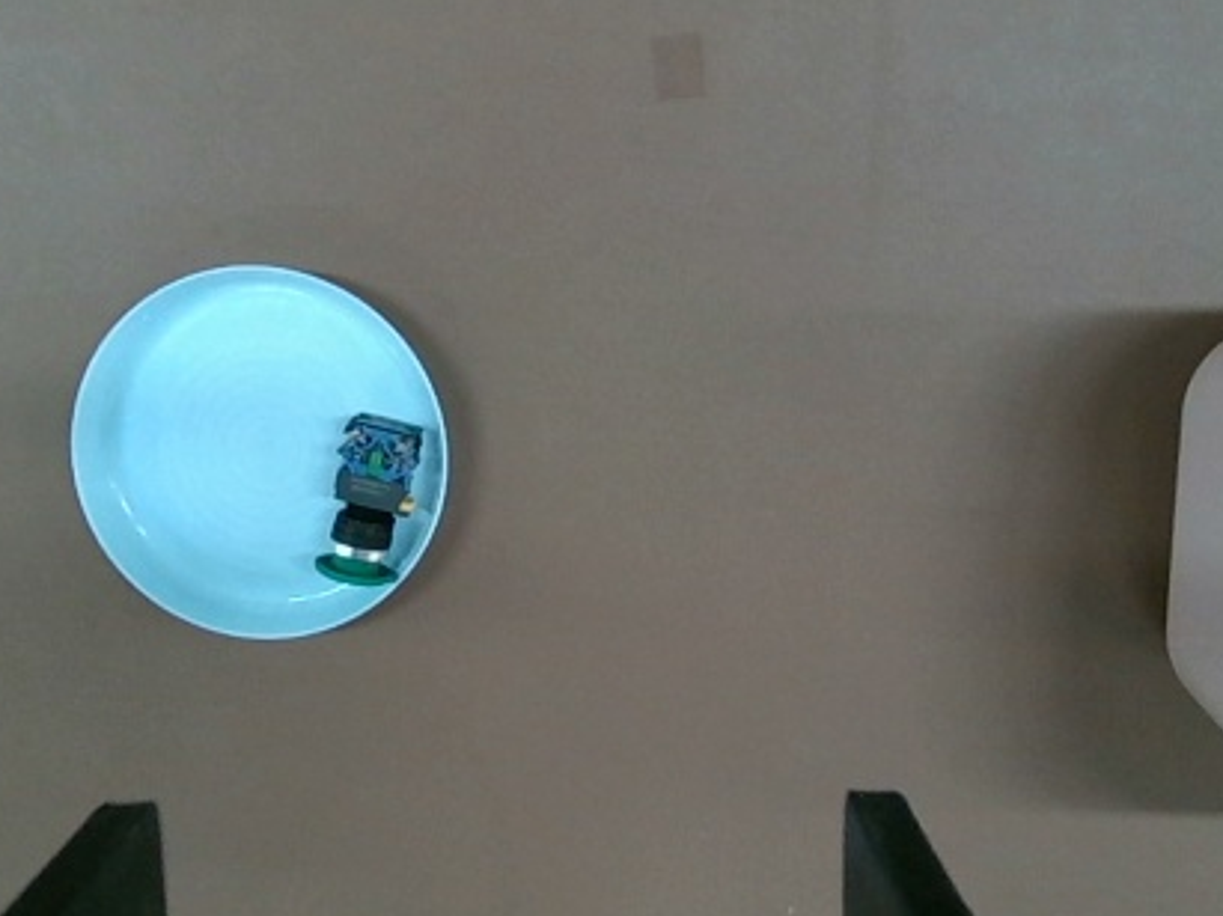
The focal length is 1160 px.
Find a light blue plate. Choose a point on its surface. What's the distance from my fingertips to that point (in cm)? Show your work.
Where the fingertips would meet: pixel (511, 817), depth ≈ 16.4 cm
Light blue plate: pixel (221, 397), depth ≈ 56.8 cm
Ahead = object depth - fingertip depth = 56.8 - 16.4 = 40.4 cm
Right of the fingertips ≈ -16.8 cm
Down from the fingertips ≈ -5.5 cm
Distance = sqrt(ahead^2 + right^2 + down^2) = sqrt(40.4^2 + (-16.8)^2 + (-5.5)^2) = 44.1 cm
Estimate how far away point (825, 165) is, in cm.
54.2
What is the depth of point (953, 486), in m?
0.562
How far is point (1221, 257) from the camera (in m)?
0.541
